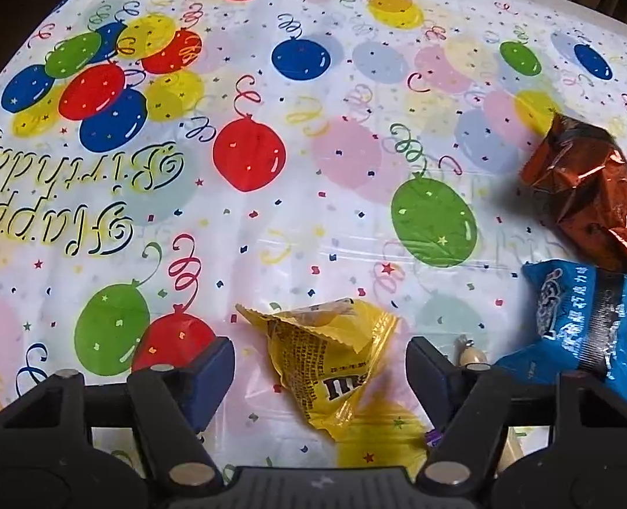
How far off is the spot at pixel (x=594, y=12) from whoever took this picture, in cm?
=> 38.1
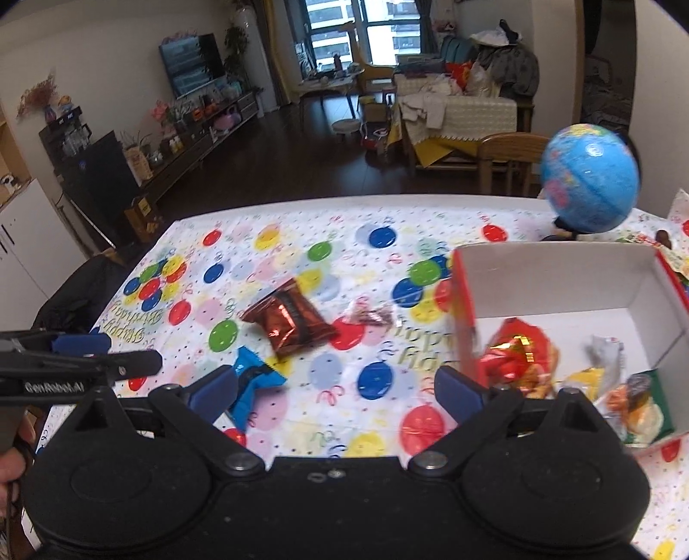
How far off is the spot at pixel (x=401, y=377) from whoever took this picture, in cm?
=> 32.8
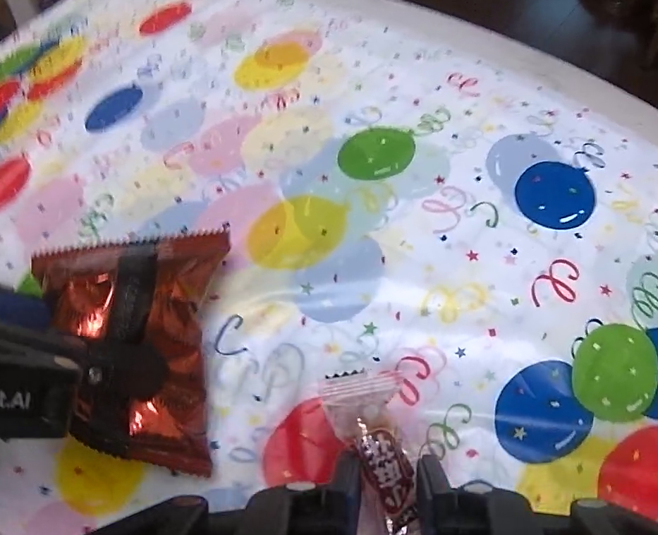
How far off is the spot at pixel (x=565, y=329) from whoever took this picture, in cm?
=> 22.1
